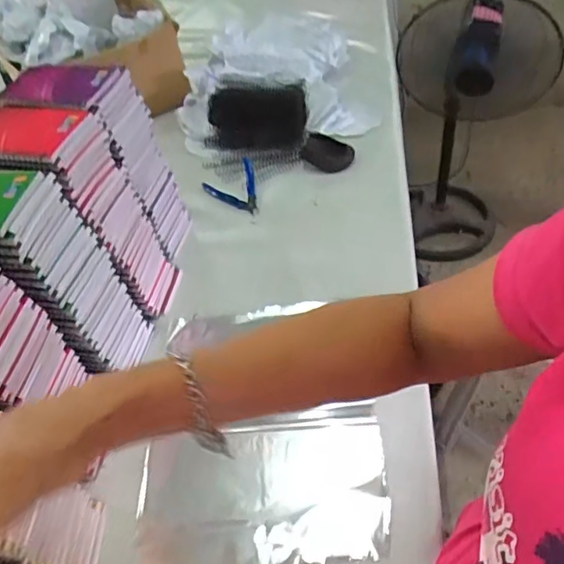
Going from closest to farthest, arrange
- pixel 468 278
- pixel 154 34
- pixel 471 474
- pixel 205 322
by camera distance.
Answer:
1. pixel 468 278
2. pixel 205 322
3. pixel 154 34
4. pixel 471 474

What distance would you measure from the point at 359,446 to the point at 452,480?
0.869 meters

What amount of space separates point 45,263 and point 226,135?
506 millimetres

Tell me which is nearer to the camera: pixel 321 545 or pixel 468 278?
pixel 468 278

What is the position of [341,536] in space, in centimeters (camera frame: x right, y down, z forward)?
(5.9, 25.0, 52.3)

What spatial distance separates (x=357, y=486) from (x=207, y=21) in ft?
4.461

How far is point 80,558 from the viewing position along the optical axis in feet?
1.778

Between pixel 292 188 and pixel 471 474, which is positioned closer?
pixel 292 188

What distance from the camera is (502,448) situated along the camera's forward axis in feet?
0.936

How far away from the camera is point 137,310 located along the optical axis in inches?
27.67

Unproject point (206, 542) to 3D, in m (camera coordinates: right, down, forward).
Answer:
(-0.075, 0.263, 0.550)

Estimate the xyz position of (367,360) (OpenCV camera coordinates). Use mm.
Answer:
(59, 54, 365)

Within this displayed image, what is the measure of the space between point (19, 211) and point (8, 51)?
2.005 ft

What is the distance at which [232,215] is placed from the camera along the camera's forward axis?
864 mm

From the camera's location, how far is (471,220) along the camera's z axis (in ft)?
6.209

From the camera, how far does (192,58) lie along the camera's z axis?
47.40 inches

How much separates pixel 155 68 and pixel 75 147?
531 millimetres

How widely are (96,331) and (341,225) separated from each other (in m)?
0.423

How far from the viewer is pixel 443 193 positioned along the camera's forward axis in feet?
5.841

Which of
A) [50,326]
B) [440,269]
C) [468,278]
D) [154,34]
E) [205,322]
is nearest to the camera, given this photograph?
[468,278]

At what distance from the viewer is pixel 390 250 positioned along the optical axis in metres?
0.891

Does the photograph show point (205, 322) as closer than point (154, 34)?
Yes

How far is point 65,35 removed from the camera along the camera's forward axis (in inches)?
37.70
